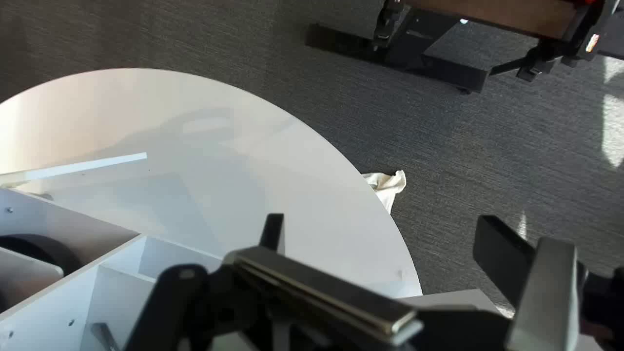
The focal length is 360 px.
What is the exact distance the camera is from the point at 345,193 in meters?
0.582

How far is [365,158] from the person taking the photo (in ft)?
4.305

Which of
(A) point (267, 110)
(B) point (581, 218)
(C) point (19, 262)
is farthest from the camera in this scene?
(B) point (581, 218)

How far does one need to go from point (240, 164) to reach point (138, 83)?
21.0 cm

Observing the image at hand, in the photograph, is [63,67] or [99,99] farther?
[63,67]

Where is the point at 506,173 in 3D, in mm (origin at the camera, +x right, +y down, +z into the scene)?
(686, -14, 1275)

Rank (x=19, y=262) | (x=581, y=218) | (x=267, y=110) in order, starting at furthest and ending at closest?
1. (x=581, y=218)
2. (x=267, y=110)
3. (x=19, y=262)

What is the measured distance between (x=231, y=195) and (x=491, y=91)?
3.392 feet

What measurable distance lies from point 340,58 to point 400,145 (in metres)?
0.374

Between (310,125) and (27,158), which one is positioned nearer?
(27,158)

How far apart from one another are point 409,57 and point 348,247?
81.6 centimetres

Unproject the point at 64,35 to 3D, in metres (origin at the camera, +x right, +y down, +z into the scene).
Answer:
(-0.935, -0.533, 1.344)

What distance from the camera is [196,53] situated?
1.300 meters

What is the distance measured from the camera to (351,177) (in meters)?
0.578

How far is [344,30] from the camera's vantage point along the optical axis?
1.235m

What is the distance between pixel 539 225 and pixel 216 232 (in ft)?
3.942

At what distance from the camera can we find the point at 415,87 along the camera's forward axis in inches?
49.17

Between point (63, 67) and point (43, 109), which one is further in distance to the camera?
point (63, 67)

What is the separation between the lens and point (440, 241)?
1341 millimetres

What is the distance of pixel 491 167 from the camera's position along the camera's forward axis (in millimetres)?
1276

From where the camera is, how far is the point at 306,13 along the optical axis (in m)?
1.235

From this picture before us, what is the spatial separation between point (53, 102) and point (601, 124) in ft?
5.077

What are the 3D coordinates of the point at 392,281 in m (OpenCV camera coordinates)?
(0.132, 0.173, 0.600)
